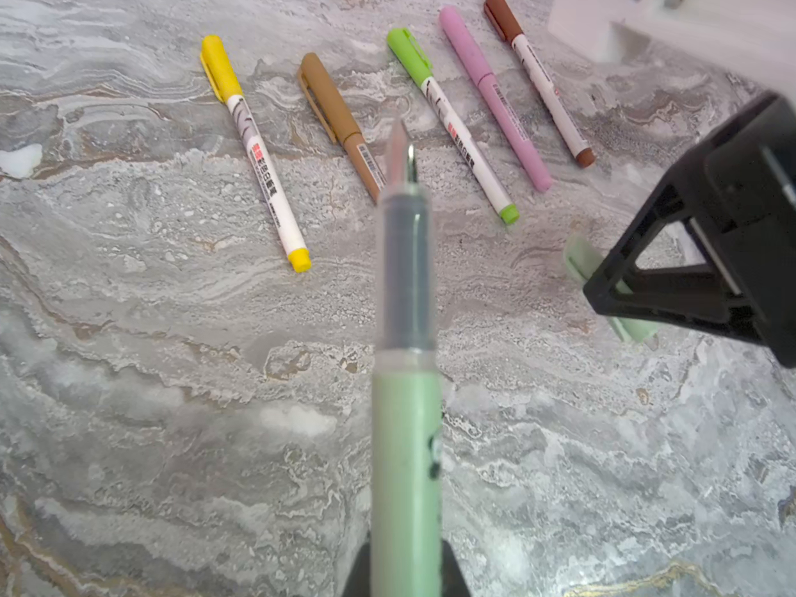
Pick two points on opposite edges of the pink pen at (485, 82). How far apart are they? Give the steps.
True size ~ 13.8 cm
Edge pixels: (443, 7), (546, 189)
Size in the image = sqrt((546 - 443)**2 + (189 - 7)**2) = 209 px
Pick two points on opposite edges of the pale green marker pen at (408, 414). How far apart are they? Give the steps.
True size ~ 1.0 cm
Edge pixels: (373, 414), (440, 414)
Size in the image = 440 - 373 = 67 px
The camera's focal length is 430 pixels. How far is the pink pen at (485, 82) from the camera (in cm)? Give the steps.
Depth = focal length * true size / size in the image = 430 * 13.8 / 209 = 28.4 cm
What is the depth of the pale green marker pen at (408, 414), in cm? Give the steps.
Depth = focal length * true size / size in the image = 430 * 1.0 / 67 = 6.4 cm
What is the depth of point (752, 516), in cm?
22.6
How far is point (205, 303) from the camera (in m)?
0.205
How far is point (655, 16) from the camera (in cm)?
12.9
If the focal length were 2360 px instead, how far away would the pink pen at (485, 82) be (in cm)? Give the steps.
Depth = focal length * true size / size in the image = 2360 * 13.8 / 209 = 155.8 cm
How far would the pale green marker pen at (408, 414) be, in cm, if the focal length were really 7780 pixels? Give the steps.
Depth = focal length * true size / size in the image = 7780 * 1.0 / 67 = 116.1 cm
